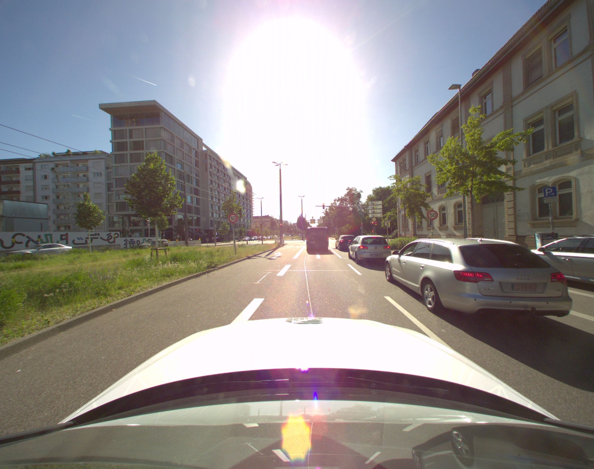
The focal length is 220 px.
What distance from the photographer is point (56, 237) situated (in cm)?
2852

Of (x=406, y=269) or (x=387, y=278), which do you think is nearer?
(x=406, y=269)

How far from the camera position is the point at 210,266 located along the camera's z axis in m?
9.74

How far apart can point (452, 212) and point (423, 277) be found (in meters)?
19.1

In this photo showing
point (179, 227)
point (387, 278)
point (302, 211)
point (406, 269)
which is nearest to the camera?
point (406, 269)

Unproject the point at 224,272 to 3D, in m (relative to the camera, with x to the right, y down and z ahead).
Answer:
(-3.18, 1.60, 9.16)

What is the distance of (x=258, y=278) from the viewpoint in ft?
25.7

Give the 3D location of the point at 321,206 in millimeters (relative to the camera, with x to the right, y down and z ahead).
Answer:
(2974, -3864, 32410)

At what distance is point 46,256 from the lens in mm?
19058

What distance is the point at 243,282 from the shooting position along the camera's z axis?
7144 millimetres

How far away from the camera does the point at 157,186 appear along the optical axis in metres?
10.5

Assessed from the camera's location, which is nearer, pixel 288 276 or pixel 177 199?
pixel 288 276

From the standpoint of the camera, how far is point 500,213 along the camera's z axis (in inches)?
607

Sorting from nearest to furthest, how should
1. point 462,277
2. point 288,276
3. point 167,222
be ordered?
point 462,277 → point 288,276 → point 167,222

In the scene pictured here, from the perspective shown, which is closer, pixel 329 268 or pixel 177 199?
pixel 329 268

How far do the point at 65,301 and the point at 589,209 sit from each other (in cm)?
1921

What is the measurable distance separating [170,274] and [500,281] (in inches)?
360

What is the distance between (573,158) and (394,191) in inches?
399

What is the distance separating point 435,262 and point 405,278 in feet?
5.69

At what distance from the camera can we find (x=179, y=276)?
7.77m

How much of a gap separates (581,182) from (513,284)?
1223cm

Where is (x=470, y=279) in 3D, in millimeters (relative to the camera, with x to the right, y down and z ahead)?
(2730, 740, 3584)

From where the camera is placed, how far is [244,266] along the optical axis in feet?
35.6
